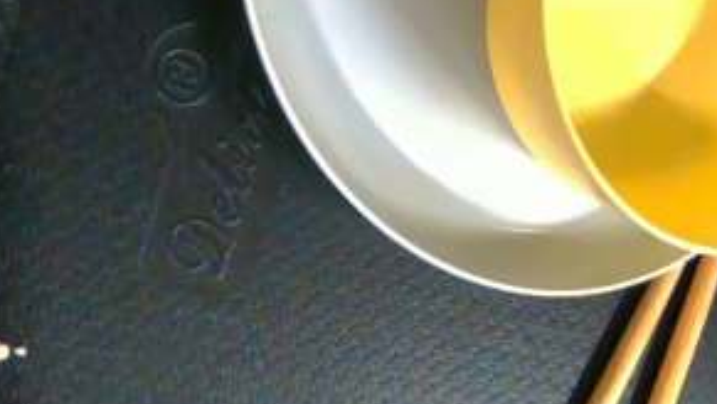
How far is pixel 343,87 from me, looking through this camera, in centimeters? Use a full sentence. Pixel 343,87 appears at a camera distance of 21.1 cm.
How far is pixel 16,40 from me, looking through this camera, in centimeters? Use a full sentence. Pixel 16,40 appears at a camera distance of 18.7 cm.
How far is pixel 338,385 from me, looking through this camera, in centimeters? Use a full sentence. Pixel 338,385 appears at a camera distance of 21.9 cm.
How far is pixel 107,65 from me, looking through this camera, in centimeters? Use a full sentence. Pixel 107,65 appears at a camera distance of 19.4 cm.
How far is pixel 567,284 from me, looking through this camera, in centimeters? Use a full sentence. Pixel 567,284 appears at a camera distance of 22.0 cm.
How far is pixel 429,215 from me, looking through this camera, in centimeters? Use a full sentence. Pixel 429,215 appears at a camera distance of 21.7 cm.
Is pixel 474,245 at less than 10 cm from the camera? No.
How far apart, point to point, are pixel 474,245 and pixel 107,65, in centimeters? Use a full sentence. The distance of pixel 474,245 from pixel 107,65 is about 10.6 cm.
